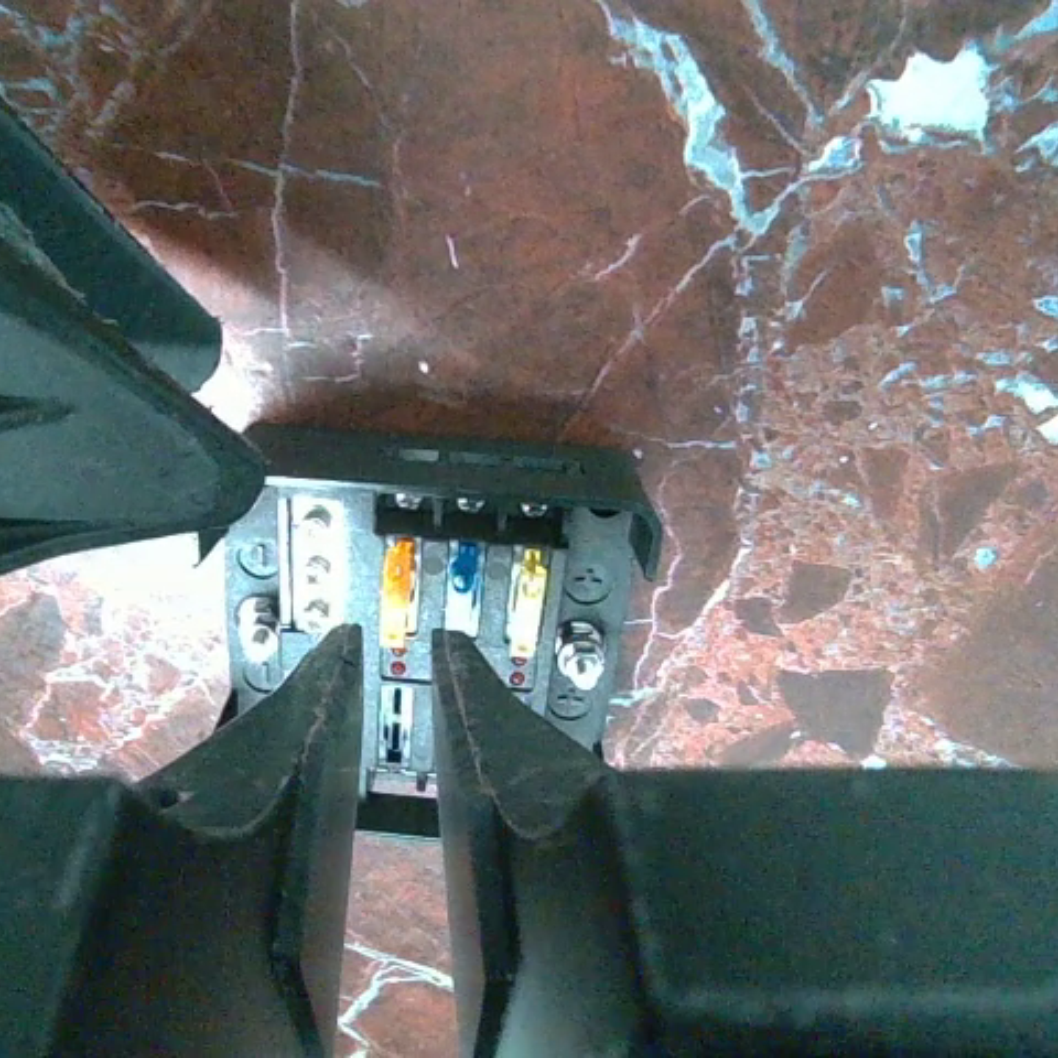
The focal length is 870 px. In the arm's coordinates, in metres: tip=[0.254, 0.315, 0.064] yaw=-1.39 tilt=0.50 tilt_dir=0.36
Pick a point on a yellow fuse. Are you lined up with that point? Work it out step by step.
Yellow fuse: pixel (400, 567)
Where the gripper would land: (385, 584)
Gap right in the picture ≈ 0.003 m
Gap up in the picture ≈ 0.004 m
Picture right, in the arm's axes = (cos(yaw), sin(yaw)) = (cos(-1.39), sin(-1.39)) = (0.180, -0.984)
Picture up, in the arm's axes = (-sin(yaw), cos(yaw)) = (0.984, 0.180)
Move = gap right × picture right + gap up × picture up = 0.003 × (0.180, -0.984) + 0.004 × (0.984, 0.180) = (0.004, -0.002) m
New position = tip + move = (0.254, 0.315) + (0.004, -0.002) = (0.258, 0.313) m
Distance to move = √(0.004² + (-0.002)²) = 0.004 m
Lined up (within 0.02 m)? 0.004 < 0.02, so yes
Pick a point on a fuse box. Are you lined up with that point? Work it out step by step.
Fuse box: pixel (512, 545)
Where the gripper would land: (385, 584)
Gap right in the picture ≈ 0.024 m
Gap up in the picture ≈ 0.010 m
Picture right, in the arm's axes = (cos(yaw), sin(yaw)) = (cos(-1.39), sin(-1.39)) = (0.180, -0.984)
Picture up, in the arm's axes = (-sin(yaw), cos(yaw)) = (0.984, 0.180)
Move = gap right × picture right + gap up × picture up = 0.024 × (0.180, -0.984) + 0.010 × (0.984, 0.180) = (0.014, -0.022) m
New position = tip + move = (0.254, 0.315) + (0.014, -0.022) = (0.268, 0.293) m
Distance to move = √(0.014² + (-0.022)²) = 0.026 m
Lined up (within 0.02 m)? 0.026 ≥ 0.02, so no
